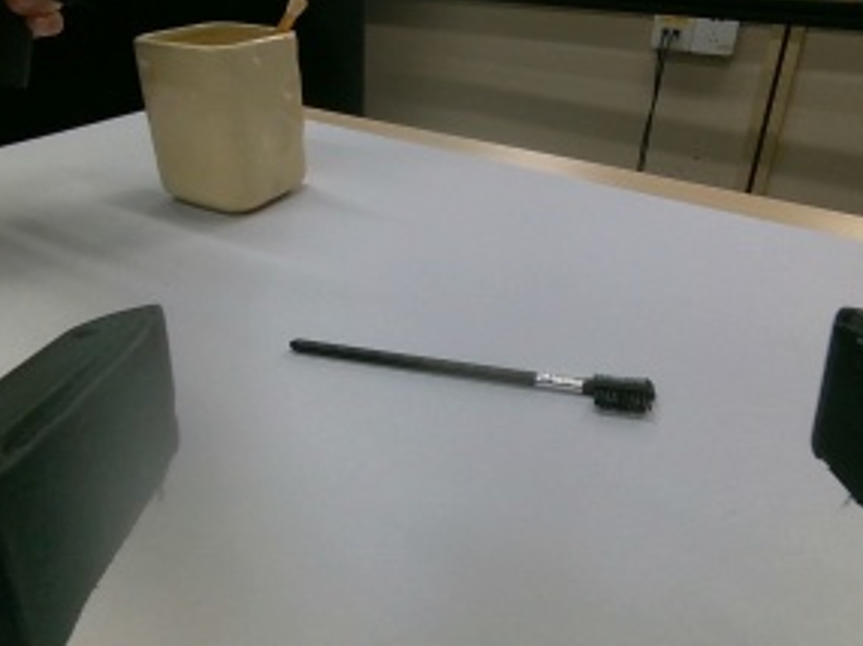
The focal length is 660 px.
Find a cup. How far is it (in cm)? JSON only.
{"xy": [218, 70], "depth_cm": 39.0}
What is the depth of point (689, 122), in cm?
147.4
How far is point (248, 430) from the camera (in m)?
0.261
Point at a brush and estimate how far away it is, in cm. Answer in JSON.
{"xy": [623, 396], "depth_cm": 27.2}
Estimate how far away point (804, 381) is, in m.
0.286
